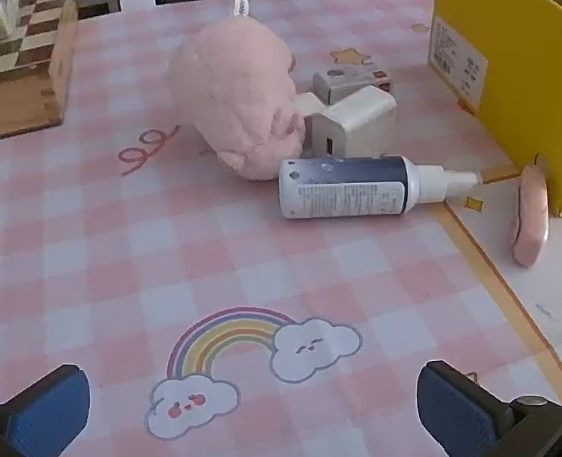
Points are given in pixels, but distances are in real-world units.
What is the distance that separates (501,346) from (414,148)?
166mm

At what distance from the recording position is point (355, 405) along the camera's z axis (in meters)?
0.240

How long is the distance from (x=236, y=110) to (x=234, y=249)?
79 millimetres

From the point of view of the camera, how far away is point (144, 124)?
40.7 centimetres

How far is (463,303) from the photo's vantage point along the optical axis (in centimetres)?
28.1

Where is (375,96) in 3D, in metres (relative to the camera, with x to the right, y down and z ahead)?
(0.060, -0.083, 0.347)

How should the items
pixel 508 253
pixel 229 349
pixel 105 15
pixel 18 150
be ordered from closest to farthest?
pixel 229 349, pixel 508 253, pixel 18 150, pixel 105 15

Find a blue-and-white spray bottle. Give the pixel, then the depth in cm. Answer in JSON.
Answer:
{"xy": [358, 187], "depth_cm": 30.7}

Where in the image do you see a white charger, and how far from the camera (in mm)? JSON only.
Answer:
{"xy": [350, 121], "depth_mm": 329}

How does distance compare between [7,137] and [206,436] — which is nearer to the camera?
[206,436]

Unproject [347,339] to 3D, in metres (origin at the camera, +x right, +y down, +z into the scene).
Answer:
(0.032, 0.053, 0.266)

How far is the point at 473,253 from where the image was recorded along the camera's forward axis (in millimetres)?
308

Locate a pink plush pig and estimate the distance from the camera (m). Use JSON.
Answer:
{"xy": [237, 98], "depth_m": 0.317}

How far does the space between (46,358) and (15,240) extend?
95mm

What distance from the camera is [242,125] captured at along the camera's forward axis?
0.317 meters

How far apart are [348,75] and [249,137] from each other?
5.75 inches

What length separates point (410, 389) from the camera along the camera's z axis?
24.5cm

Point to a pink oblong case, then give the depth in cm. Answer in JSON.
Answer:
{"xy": [529, 216], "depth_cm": 29.7}

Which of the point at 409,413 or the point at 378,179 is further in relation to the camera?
the point at 378,179

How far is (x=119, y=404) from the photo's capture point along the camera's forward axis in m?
0.240

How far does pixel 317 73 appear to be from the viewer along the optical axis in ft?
1.423
